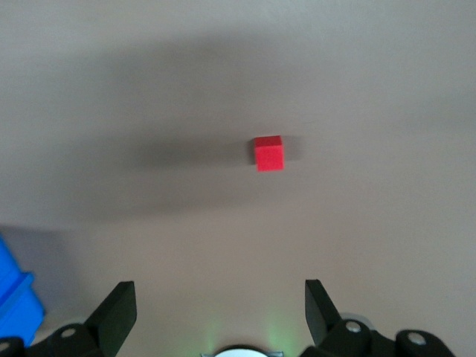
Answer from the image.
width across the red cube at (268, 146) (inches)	1.4
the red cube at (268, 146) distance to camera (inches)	14.6
